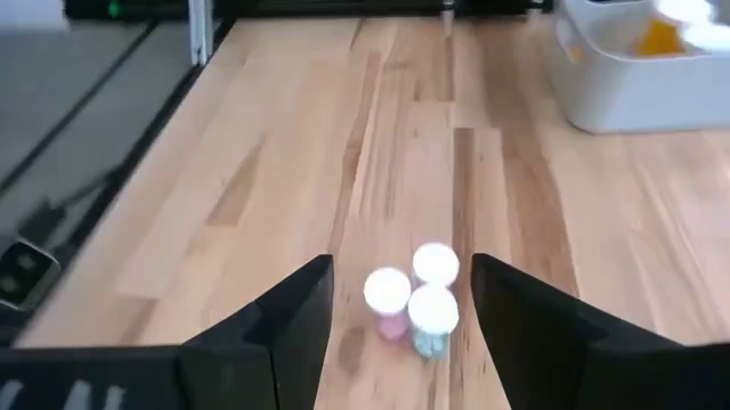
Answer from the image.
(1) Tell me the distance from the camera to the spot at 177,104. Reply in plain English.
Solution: 43.0 cm or so.
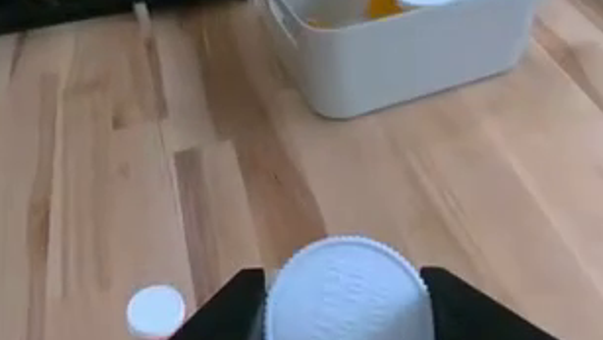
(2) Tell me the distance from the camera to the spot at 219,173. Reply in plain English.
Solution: 44.0 cm or so.
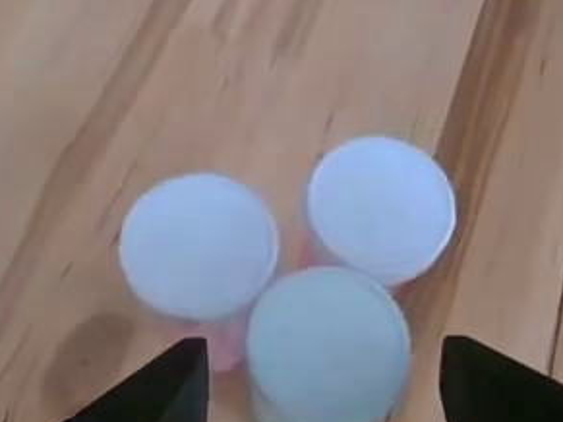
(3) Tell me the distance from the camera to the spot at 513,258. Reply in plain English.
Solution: 17.1 cm or so.
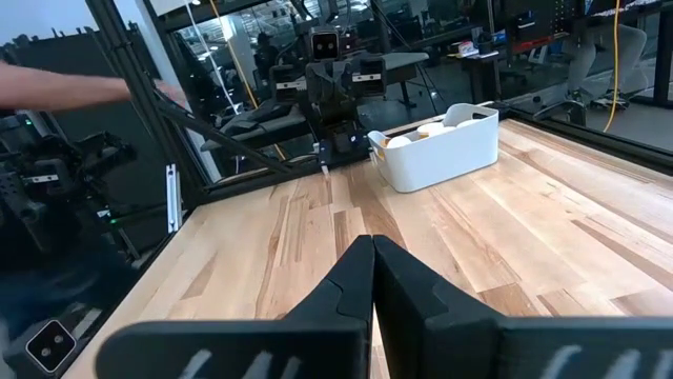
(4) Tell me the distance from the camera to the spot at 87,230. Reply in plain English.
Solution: 77.2 cm or so.
